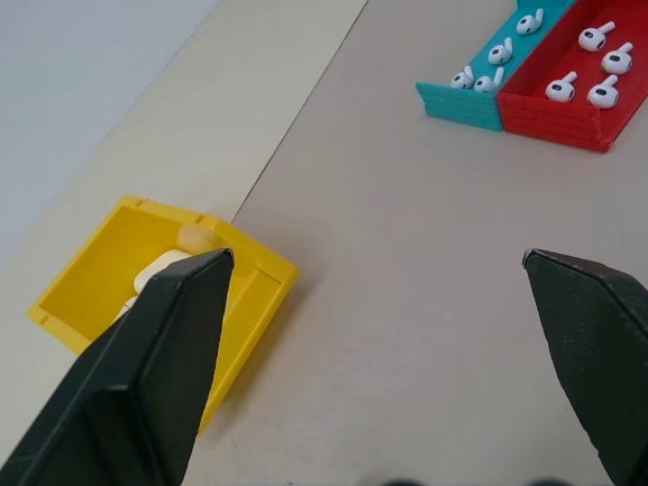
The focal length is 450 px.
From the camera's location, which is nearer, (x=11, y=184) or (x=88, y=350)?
(x=88, y=350)

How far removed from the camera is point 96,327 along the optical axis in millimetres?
340

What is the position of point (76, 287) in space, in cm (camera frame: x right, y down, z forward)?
(-18.6, 3.4, 33.4)

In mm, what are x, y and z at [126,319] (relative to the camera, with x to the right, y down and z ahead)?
(-31, 12, 69)

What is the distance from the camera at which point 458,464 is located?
0.199 m

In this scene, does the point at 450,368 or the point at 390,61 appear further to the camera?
the point at 390,61

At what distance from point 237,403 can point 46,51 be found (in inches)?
22.45

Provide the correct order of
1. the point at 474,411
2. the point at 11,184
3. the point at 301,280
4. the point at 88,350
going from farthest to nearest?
the point at 11,184
the point at 301,280
the point at 474,411
the point at 88,350

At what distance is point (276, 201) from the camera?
0.380m

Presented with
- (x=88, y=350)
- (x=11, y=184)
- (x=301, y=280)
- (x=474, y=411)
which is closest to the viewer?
(x=88, y=350)

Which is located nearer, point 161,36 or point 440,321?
point 440,321

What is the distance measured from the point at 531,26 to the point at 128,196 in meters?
0.347

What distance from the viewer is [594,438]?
0.076 m

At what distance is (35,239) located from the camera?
57.5 centimetres

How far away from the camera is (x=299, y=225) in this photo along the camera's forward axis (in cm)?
34.8

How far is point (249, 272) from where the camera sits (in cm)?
29.6

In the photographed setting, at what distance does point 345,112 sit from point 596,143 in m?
0.221

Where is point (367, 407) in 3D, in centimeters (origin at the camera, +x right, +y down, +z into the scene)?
(2.3, 8.9, 23.6)

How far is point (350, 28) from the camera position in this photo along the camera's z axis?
0.508 metres

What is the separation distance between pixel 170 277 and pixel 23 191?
625mm

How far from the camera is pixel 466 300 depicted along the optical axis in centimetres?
24.5

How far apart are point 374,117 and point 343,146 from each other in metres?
0.038

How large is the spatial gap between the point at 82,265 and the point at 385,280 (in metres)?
0.229
